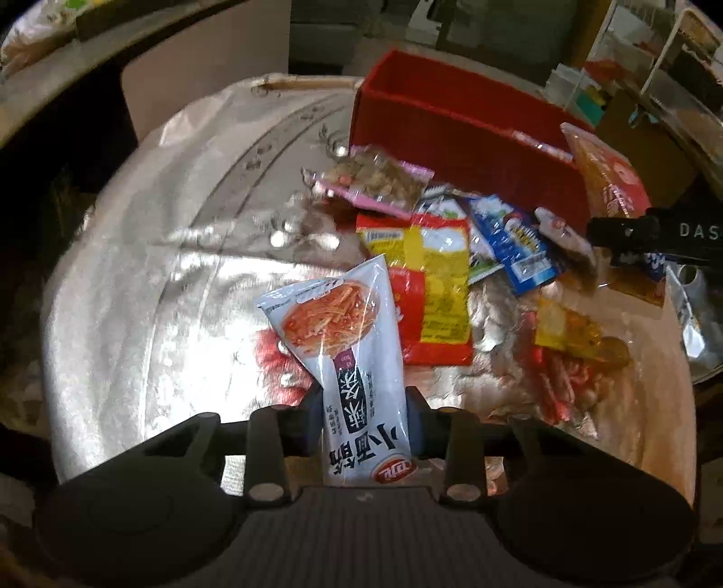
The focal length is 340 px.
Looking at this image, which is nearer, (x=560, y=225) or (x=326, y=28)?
(x=560, y=225)

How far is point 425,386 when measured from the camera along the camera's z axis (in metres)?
0.200

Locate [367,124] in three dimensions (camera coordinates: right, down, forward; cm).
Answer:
(0.3, -16.3, 25.7)

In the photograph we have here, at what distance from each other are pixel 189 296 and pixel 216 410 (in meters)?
0.078

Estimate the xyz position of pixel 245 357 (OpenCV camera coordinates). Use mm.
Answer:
(-70, 26, 190)

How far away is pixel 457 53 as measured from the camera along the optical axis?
139.1 centimetres

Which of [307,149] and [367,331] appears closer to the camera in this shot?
[367,331]

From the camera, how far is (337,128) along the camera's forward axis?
313mm

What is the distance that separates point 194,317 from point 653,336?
0.416m

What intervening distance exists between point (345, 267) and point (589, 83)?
4.639 ft

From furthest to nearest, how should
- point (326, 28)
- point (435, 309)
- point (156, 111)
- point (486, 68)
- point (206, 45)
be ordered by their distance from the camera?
point (486, 68) → point (326, 28) → point (206, 45) → point (156, 111) → point (435, 309)

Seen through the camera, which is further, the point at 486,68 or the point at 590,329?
the point at 486,68

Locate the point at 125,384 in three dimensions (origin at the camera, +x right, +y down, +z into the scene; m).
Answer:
(-0.148, 0.044, 0.168)

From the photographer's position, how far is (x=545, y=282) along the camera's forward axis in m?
0.254

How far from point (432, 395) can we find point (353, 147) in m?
0.224

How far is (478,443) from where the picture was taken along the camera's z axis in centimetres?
8.0

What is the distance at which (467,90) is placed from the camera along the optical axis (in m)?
0.352

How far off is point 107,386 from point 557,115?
555mm

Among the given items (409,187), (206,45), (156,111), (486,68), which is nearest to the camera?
(409,187)

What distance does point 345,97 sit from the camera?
1.166 ft

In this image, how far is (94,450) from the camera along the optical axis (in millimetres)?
144

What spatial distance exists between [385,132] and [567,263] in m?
0.204

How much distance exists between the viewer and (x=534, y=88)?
1.342 metres
